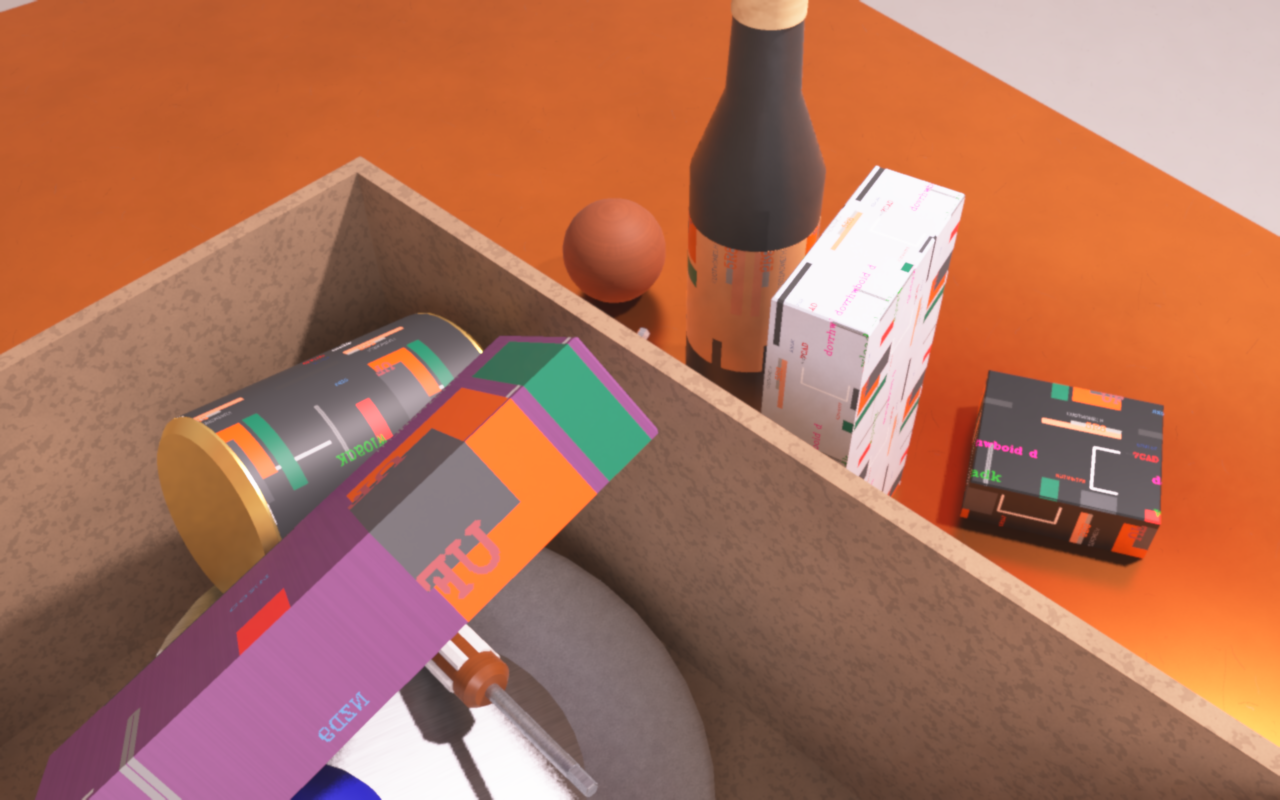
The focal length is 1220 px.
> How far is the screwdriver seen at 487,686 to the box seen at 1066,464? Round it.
0.29 metres
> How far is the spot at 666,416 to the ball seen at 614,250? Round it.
0.24 metres
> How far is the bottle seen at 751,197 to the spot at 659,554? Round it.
0.16 metres
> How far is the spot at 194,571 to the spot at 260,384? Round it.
0.15 metres
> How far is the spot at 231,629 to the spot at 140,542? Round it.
0.20 metres
